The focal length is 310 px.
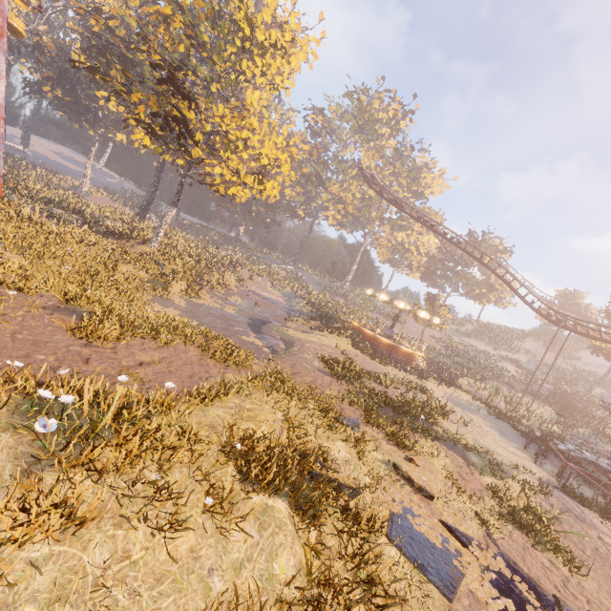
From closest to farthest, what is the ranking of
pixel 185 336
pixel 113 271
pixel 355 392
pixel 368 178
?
pixel 185 336 < pixel 355 392 < pixel 113 271 < pixel 368 178

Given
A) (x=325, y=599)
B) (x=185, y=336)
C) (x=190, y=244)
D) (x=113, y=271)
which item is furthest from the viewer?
(x=190, y=244)

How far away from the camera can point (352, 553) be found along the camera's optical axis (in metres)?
5.17

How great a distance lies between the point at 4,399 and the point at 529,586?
33.8 feet

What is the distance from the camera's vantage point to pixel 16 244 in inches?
523

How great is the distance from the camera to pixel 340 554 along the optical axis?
5098mm

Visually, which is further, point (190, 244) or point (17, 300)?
point (190, 244)

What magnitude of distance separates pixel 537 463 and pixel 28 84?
7563cm

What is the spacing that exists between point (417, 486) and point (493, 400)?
938 inches

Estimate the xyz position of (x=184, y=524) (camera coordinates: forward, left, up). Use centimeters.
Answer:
(422, 167, -303)

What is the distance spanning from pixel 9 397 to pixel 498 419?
26.2 meters

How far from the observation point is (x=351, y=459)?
7.72 meters

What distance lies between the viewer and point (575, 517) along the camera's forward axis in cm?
1026

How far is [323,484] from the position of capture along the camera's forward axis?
21.1 ft

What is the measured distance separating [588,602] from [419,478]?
157 inches

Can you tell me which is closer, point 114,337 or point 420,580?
point 420,580

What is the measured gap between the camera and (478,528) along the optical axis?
7.54 m

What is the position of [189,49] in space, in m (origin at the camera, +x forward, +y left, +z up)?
(19.31, 7.33, 16.20)

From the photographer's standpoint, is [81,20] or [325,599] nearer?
[325,599]

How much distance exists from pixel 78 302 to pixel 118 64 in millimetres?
32408

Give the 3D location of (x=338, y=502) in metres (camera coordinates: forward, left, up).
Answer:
(5.85, -0.63, -3.78)

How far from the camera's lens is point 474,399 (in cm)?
2516

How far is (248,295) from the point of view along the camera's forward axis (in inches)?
1223
